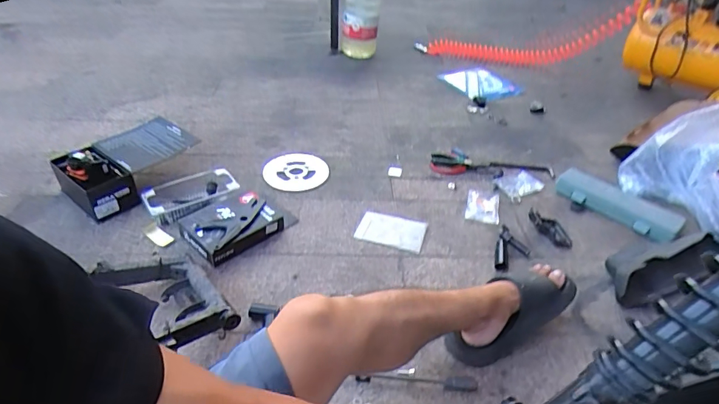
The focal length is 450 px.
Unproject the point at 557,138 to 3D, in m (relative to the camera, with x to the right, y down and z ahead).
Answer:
(0.670, -0.215, 1.517)

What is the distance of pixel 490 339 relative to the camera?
759mm

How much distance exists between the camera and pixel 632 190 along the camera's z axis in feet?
3.855

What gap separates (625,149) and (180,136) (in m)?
1.216

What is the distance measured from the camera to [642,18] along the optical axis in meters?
1.624

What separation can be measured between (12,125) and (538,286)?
138.8cm

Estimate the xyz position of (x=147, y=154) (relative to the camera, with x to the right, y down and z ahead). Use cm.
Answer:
(-51.1, -11.5, 107.8)

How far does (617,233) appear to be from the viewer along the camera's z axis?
102.4cm

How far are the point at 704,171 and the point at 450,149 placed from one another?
595 mm

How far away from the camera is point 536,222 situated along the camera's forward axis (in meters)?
1.038

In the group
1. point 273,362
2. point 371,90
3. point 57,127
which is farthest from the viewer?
point 371,90

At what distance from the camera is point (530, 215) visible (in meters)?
1.061

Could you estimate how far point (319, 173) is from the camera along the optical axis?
1.174 m

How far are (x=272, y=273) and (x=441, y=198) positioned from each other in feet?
1.530

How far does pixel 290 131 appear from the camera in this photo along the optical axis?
1.303 meters

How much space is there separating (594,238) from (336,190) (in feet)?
2.018

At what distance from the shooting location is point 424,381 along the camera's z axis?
2.365 ft

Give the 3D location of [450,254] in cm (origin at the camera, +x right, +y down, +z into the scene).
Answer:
(19.6, 11.3, 96.0)

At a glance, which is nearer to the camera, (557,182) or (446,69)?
(557,182)

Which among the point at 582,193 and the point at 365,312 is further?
the point at 582,193

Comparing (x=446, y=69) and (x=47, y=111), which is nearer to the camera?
(x=47, y=111)

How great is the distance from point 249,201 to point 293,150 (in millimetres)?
275

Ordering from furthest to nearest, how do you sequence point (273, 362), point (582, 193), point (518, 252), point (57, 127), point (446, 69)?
1. point (446, 69)
2. point (57, 127)
3. point (582, 193)
4. point (518, 252)
5. point (273, 362)
